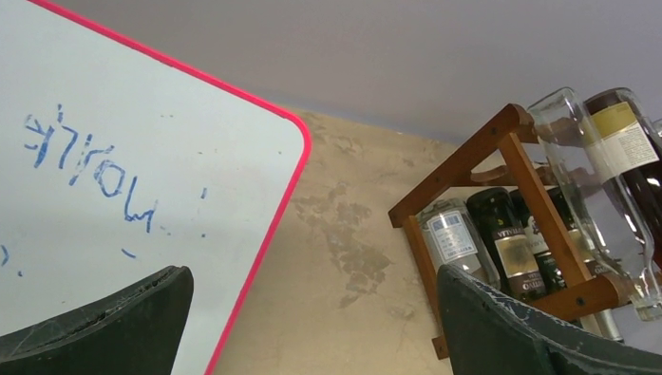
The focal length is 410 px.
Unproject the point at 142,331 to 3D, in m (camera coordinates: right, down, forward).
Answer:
(-0.051, 0.039, 0.109)

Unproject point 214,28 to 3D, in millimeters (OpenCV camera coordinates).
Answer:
(-158, -215, 561)

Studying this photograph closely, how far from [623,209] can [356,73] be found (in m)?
0.410

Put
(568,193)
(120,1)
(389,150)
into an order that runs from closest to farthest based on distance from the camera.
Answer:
1. (568,193)
2. (120,1)
3. (389,150)

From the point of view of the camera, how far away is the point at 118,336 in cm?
9.7

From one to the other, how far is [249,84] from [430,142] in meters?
0.367

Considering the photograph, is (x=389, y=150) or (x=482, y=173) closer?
(x=482, y=173)

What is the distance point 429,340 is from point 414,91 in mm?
404

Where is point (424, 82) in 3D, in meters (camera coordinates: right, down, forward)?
(0.156, -0.175, 0.688)

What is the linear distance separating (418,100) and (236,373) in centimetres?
52.4

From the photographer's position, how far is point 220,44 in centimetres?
58.5

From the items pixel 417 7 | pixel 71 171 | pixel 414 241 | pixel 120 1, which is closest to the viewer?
pixel 71 171

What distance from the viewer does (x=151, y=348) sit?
11.4 cm

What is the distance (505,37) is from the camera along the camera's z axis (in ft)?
2.045

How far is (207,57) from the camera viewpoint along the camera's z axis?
60.2cm

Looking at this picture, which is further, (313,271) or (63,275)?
(313,271)

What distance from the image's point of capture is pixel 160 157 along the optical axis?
0.314m

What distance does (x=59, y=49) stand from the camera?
29.0cm

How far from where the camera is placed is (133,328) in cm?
10.5

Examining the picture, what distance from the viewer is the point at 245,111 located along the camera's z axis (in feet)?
1.019

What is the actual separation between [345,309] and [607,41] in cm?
58.7

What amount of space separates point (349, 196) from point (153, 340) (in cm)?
53.8

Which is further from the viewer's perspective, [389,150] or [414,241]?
[389,150]
